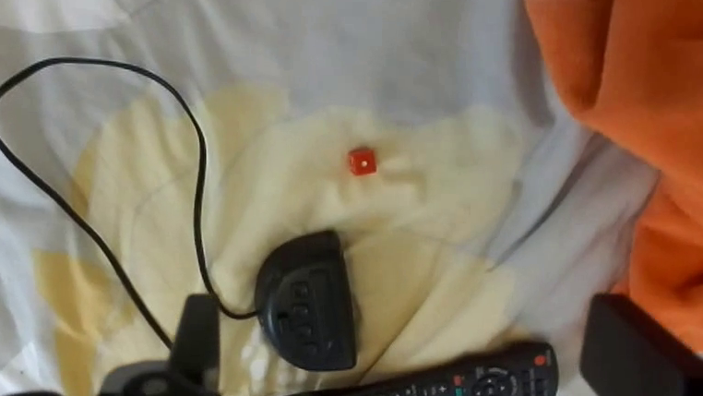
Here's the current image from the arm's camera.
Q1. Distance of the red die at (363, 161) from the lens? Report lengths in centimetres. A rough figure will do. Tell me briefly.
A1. The red die at (363, 161) appears at a camera distance of 47 cm.

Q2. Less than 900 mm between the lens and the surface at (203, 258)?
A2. yes

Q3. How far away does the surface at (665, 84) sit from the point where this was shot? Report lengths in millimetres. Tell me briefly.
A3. The surface at (665, 84) lies at roughly 398 mm from the camera.

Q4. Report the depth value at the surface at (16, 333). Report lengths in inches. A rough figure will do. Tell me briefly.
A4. The range from the camera to the surface at (16, 333) is 19 in.

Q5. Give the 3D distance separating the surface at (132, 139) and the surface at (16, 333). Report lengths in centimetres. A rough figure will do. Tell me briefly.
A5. Measured in 3D, the distance from the surface at (132, 139) to the surface at (16, 333) is 18 cm.

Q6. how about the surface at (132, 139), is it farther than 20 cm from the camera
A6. yes

